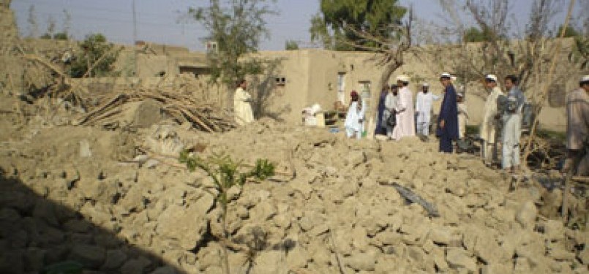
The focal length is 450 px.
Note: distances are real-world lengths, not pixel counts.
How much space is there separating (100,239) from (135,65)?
1274 centimetres

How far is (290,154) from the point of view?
17.6 ft

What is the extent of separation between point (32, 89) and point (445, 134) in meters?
6.65

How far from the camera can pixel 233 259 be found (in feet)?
11.1

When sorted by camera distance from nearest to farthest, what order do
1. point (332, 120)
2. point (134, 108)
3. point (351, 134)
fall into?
point (134, 108), point (351, 134), point (332, 120)

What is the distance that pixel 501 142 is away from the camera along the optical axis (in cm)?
637

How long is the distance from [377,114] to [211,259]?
18.9 feet

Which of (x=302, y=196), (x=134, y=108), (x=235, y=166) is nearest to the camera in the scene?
(x=235, y=166)

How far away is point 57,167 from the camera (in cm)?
381

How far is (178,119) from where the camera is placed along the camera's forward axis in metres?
7.62

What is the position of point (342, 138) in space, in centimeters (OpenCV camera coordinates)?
(66, 2, 619)

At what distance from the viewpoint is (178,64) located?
17.4m

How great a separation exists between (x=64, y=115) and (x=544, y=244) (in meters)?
6.34

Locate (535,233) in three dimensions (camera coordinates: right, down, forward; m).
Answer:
(2.22, 0.89, 4.19)

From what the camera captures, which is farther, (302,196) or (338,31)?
(338,31)

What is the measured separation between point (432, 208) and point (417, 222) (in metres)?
0.47

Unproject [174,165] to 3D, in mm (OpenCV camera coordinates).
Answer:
(-1280, 304, 4852)

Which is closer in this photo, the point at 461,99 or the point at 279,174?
the point at 279,174

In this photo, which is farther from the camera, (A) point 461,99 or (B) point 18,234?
(A) point 461,99

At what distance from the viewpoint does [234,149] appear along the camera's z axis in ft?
18.0

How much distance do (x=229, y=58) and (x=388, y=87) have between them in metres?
4.96

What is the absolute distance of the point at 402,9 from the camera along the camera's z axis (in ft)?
83.7

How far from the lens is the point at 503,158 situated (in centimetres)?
627
